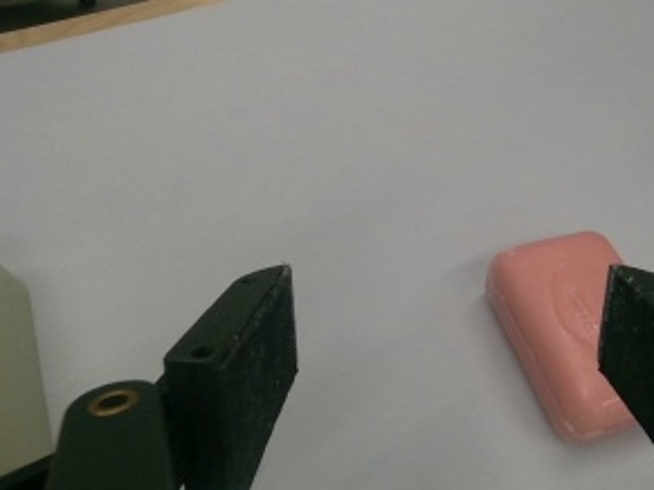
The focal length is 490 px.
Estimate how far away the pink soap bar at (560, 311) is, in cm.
18.9
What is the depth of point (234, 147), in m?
0.266
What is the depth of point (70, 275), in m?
0.211
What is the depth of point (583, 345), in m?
0.173
